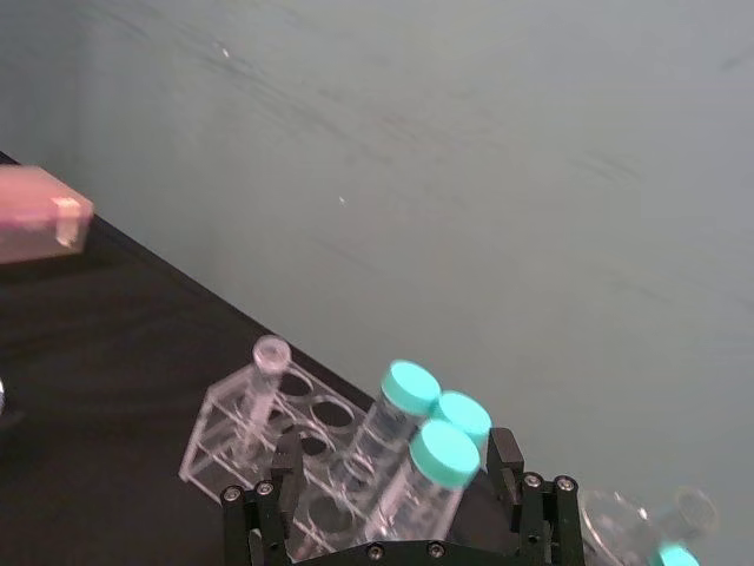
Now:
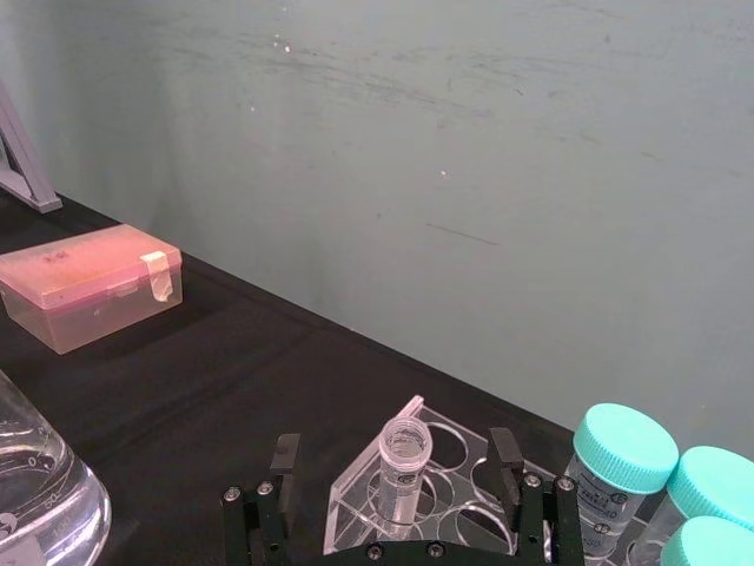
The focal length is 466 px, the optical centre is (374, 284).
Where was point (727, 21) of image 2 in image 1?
[560, 144]
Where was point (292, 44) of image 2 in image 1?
[231, 50]
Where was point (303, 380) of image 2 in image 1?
[186, 337]
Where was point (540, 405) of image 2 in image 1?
hidden
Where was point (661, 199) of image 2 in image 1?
[501, 261]
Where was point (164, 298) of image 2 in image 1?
[66, 244]
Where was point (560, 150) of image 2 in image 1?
[436, 204]
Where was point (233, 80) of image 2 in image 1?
[165, 63]
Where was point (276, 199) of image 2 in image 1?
[181, 184]
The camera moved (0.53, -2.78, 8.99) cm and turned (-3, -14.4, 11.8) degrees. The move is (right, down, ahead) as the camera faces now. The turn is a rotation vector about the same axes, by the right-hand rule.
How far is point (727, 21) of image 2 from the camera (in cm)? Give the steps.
Match in image 1: (560, 144)
Lens distortion: small
Without the rotation = (560, 144) rotated by (3, 14.4, -11.8) degrees = (676, 40)
Shift in x = 676 - 727 = -51 px
Pixels from centre = 676 - 374 = 302 px
Depth = (focal length * move right - pixels from centre * move ahead) / shift = (466 * 0.53 - 302 * 8.99) / (-51) = (246.98 - 2714.98) / (-51) = -2468 / (-51) = 48.4 cm
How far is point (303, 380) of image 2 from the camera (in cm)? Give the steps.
Match in image 1: (186, 337)
Lens distortion: small
Without the rotation = (186, 337) rotated by (3, 14.4, -11.8) degrees = (323, 333)
Shift in y = 333 - 380 = -47 px
Pixels from centre = 333 - 284 = 49 px
Depth = (focal length * move down - pixels from centre * move ahead) / shift = (466 * (-2.78) - 49 * 8.99) / (-47) = (-1295.48 - 440.51) / (-47) = -1735.99 / (-47) = 36.9 cm
